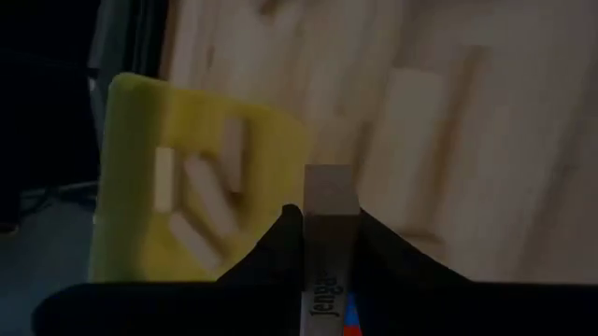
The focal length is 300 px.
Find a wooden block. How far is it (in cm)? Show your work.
Position in the image: (192, 239)
Edges: (171, 216), (216, 266)
Size in pixels = √((216 − 171)² + (266 − 216)²) = 67 px
Actual size ≈ 7.5 cm
Distance from the camera = focal length × actual size ÷ size in pixels = 300 × 7.5 ÷ 67 = 33.6 cm
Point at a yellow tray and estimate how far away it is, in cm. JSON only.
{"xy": [159, 116], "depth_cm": 33.2}
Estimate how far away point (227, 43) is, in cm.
30.9
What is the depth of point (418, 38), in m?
0.247
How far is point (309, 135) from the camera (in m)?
0.287
